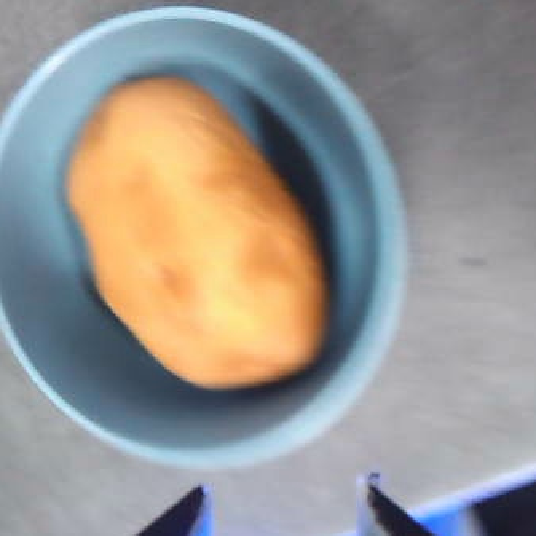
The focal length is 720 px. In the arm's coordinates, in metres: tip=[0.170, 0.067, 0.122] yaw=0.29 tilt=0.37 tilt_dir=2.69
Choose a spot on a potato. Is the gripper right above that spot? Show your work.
Potato: at (195, 230)
Going straight down, the gripper lands at: (384, 397)
Gap right in the picture ≈ -0.047 m
Gap up in the picture ≈ 0.055 m
Picture right, in the arm's axes = (cos(yaw), sin(yaw)) = (cos(0.29), sin(0.29)) = (0.958, 0.286)
Picture up, in the arm's axes = (-sin(yaw), cos(yaw)) = (-0.286, 0.958)
Move = gap right × picture right + gap up × picture up = -0.047 × (0.958, 0.286) + 0.055 × (-0.286, 0.958) = (-0.061, 0.039) m
Target = tip + move = (0.170, 0.067) + (-0.061, 0.039) = (0.109, 0.106) m
Length of the move = √((-0.061)² + 0.039²) = 0.072 m
Lined up (within 0.02 m)? 0.072 ≥ 0.02, so no
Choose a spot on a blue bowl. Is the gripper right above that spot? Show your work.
Blue bowl: at (40, 359)
Going straight down, the gripper lands at: (384, 397)
Gap right in the picture ≈ -0.103 m
Gap up in the picture ≈ 0.014 m
Picture right, in the arm's axes = (cos(yaw), sin(yaw)) = (cos(0.29), sin(0.29)) = (0.958, 0.286)
Picture up, in the arm's axes = (-sin(yaw), cos(yaw)) = (-0.286, 0.958)
Move = gap right × picture right + gap up × picture up = -0.103 × (0.958, 0.286) + 0.014 × (-0.286, 0.958) = (-0.103, -0.016) m
Target = tip + move = (0.170, 0.067) + (-0.103, -0.016) = (0.067, 0.051) m
Length of the move = √((-0.103)² + (-0.016)²) = 0.104 m
Lined up (within 0.02 m)? 0.104 ≥ 0.02, so no
